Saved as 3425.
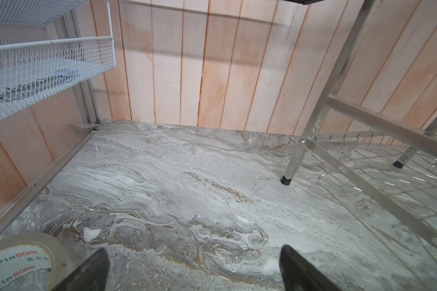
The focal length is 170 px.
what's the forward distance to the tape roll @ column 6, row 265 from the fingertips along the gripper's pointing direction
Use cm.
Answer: Roughly 4.2 cm
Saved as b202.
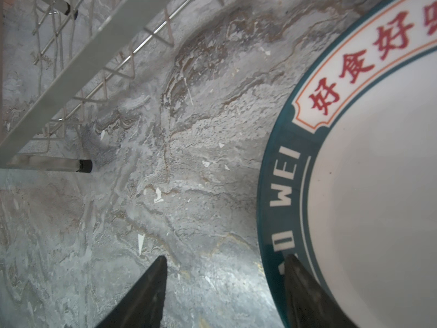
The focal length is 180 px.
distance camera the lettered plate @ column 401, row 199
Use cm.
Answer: Roughly 8.8 cm
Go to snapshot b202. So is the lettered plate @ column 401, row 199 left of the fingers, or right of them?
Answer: Right
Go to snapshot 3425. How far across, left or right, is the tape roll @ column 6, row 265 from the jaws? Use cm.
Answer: Left: 17.3 cm
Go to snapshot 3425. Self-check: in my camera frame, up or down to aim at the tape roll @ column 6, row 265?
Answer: Down
